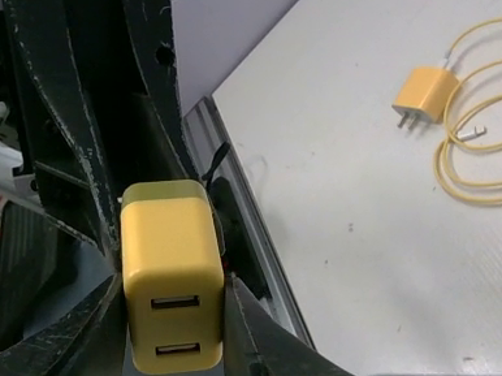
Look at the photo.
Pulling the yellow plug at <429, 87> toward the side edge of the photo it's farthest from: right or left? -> left
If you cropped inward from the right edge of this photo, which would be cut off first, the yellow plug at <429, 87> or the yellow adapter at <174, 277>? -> the yellow plug
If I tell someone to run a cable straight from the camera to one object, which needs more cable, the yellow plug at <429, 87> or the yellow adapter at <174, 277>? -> the yellow plug
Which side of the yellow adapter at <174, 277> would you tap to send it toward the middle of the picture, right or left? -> left
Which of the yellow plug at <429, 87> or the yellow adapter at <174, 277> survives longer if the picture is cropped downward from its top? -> the yellow adapter
